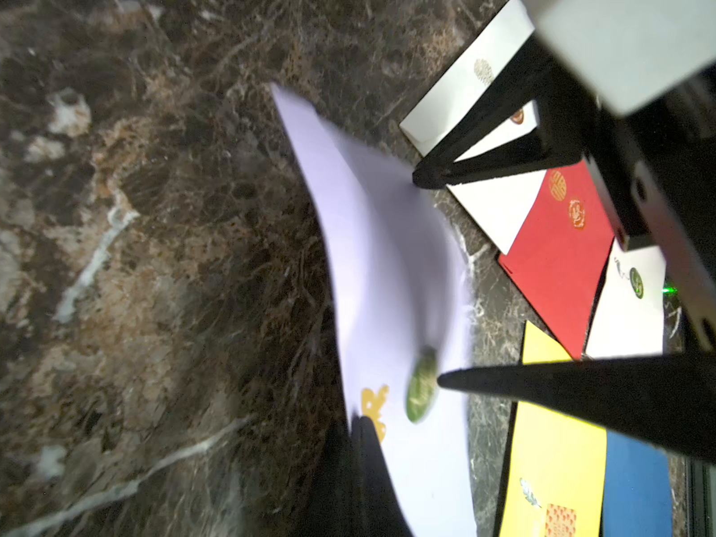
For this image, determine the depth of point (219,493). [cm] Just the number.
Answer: 11.1
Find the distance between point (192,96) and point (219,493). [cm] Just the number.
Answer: 14.8
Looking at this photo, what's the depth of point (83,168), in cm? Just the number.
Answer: 10.2
